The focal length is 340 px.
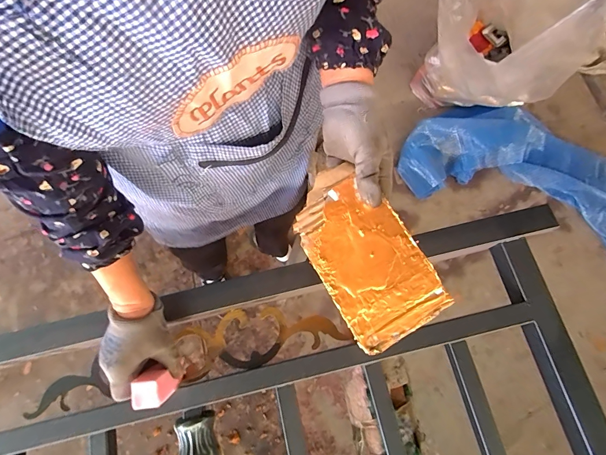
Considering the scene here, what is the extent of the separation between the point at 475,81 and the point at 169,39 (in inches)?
44.87

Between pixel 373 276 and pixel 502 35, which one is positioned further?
pixel 502 35

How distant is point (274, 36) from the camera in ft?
0.79

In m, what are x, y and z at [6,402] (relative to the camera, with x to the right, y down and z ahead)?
(-1.052, 0.621, 1.203)

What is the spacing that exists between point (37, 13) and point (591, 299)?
65.49 inches

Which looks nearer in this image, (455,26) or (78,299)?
(455,26)

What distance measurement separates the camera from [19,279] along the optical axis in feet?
4.43

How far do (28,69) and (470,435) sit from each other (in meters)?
1.44

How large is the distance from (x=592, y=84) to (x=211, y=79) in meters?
2.06

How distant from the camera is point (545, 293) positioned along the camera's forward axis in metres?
0.50

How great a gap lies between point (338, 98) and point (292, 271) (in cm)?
25.4

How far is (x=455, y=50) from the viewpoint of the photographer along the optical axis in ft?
3.45

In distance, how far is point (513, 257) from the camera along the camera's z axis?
0.52m

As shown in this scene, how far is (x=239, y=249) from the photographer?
52.23 inches

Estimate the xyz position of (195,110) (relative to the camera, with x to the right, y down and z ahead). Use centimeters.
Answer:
(-8.5, -9.3, 26.8)

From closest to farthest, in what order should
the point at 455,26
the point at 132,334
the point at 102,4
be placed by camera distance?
the point at 102,4
the point at 132,334
the point at 455,26

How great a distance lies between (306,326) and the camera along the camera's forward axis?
0.52 meters

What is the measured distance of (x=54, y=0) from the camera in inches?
6.54

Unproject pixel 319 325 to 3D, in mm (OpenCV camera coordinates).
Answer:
(25, 148, 516)

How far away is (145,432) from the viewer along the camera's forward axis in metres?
1.16

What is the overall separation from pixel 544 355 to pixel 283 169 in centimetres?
47.5

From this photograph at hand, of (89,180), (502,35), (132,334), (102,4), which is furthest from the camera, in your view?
(502,35)

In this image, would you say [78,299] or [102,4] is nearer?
[102,4]
